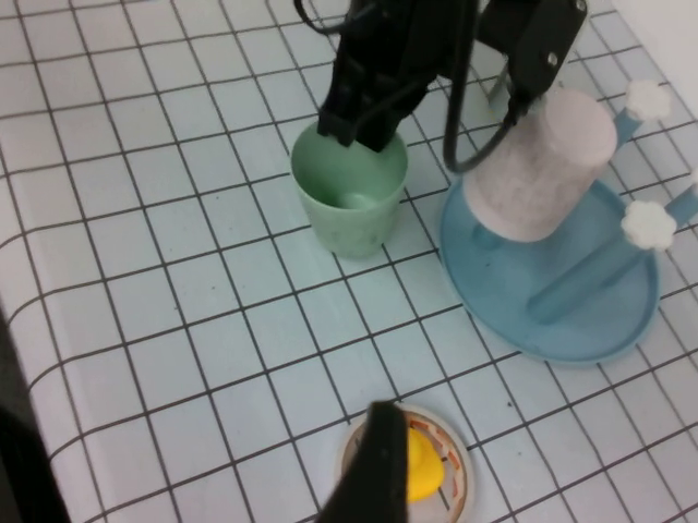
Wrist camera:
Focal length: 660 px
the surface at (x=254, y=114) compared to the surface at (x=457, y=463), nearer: The surface at (x=457, y=463)
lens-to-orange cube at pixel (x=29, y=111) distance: Not in view
